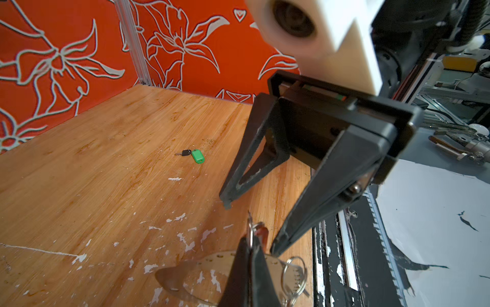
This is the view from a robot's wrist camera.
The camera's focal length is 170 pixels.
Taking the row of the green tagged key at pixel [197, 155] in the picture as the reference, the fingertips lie below it.
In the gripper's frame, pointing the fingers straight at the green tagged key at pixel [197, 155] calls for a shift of 127 mm to the left and 123 mm down.
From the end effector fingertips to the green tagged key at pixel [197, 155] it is 362 mm.
